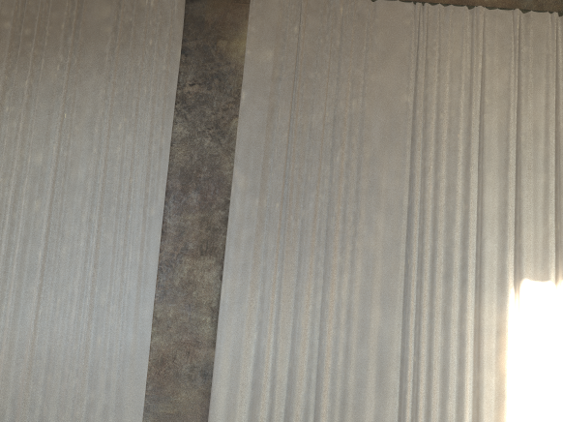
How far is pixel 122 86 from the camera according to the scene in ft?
42.1

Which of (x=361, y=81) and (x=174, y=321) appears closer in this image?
(x=174, y=321)

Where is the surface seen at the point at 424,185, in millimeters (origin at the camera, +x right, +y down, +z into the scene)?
(2051, -357, 12334)

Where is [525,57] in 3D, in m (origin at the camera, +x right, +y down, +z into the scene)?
(3.66, -2.27, 13.06)

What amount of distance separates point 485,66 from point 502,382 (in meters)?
4.75

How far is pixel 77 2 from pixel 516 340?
813cm

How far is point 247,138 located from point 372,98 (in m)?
1.96

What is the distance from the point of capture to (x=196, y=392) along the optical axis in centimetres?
1144

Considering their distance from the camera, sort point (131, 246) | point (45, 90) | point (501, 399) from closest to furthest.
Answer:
point (501, 399) < point (131, 246) < point (45, 90)

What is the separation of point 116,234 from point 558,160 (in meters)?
6.45

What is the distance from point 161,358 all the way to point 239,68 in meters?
4.53

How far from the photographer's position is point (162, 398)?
11412mm

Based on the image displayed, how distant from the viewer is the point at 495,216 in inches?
481

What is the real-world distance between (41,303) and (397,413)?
512cm

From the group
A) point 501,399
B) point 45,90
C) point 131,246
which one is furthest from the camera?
point 45,90

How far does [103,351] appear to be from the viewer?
37.5 ft

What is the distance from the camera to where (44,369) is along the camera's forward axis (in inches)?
448

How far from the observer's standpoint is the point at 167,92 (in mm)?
12827

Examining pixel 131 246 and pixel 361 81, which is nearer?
pixel 131 246

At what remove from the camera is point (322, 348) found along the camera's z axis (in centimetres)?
1146

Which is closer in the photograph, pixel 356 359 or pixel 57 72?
pixel 356 359

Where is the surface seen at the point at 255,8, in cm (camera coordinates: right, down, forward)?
(-38, -300, 1327)

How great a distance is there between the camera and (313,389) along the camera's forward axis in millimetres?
11331
